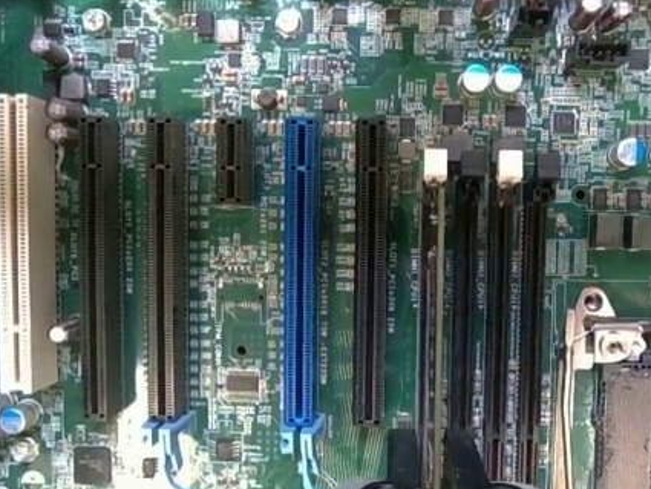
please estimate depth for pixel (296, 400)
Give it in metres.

0.180

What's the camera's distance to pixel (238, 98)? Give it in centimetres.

18.8

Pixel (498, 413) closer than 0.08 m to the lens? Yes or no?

no

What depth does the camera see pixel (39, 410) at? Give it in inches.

7.7

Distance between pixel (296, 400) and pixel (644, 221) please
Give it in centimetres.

11.5

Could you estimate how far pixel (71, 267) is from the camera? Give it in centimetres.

19.4

